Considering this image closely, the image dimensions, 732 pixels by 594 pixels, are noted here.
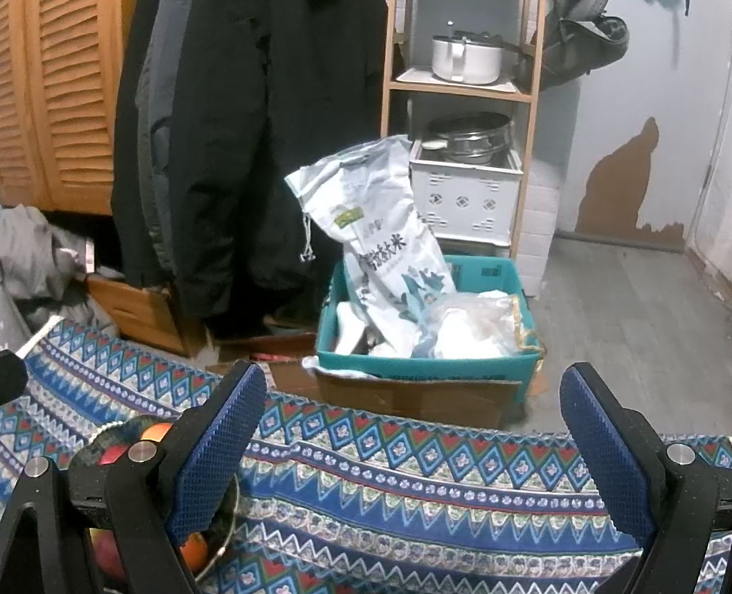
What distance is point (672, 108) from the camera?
3.872ft

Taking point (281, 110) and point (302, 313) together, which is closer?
point (281, 110)

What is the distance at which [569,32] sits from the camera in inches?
24.25

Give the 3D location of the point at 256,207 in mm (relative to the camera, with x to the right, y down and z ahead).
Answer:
(-202, -159, 727)

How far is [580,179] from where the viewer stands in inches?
57.89

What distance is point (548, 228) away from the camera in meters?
1.139

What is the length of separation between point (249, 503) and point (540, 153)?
3.445 feet

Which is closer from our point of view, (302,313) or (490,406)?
(490,406)

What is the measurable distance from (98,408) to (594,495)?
0.678 meters

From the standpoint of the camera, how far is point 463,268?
0.816 m

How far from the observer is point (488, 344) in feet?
2.123

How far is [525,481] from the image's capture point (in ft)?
1.391

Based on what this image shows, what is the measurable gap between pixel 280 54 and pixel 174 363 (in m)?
0.516

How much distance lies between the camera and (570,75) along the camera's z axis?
2.306 ft

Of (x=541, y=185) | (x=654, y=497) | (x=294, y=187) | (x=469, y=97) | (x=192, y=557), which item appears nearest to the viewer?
(x=654, y=497)

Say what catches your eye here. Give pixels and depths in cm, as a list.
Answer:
- bowl (95, 443): 42.4 cm

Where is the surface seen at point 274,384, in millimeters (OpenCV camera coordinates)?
(-198, 189, 871)

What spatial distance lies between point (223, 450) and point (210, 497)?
0.040 ft
